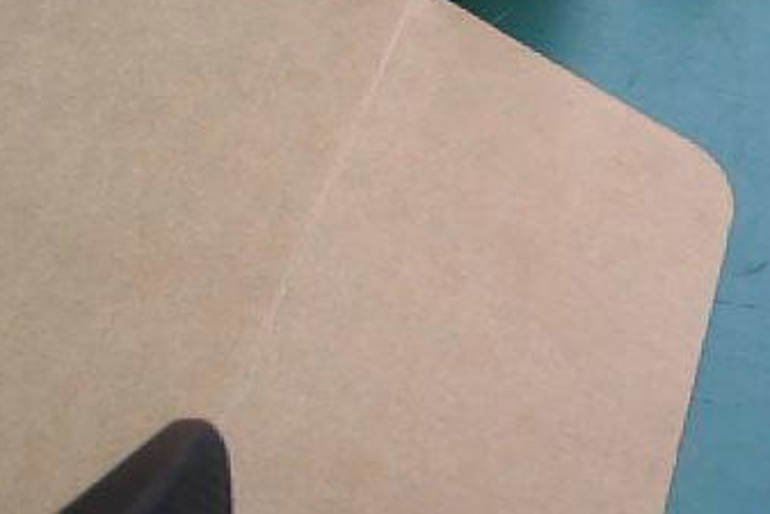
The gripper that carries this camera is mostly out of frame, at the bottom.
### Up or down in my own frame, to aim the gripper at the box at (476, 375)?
down

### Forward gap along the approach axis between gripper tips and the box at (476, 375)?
0.127 m

